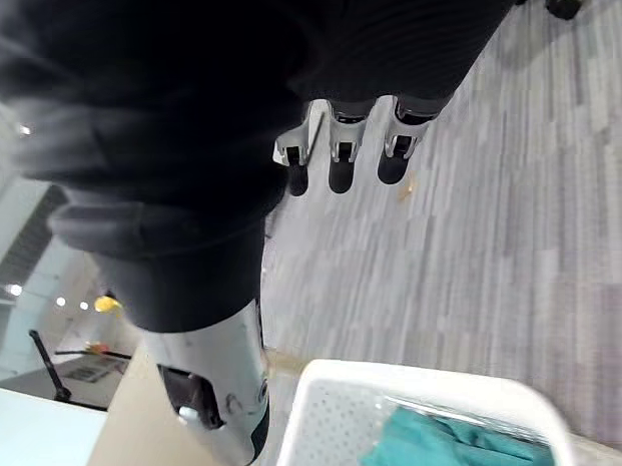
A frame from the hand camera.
How far does the basket at pixel (339,396) lie from the point of view of this shot, in millimetres? Roughly is fine. 328mm
Compute the depth of pixel (604,73) in camera coordinates. Measure in millimetres. Roughly is fine. 741mm
From the camera, how far is pixel (575,193), in millimetres? Roughly is fine. 702mm
Pick the nearer of pixel (163,324) and pixel (609,325). pixel (163,324)
How far is it from the basket at pixel (339,396) over to pixel (609,325), in millimetres? Roughly is fine. 557mm
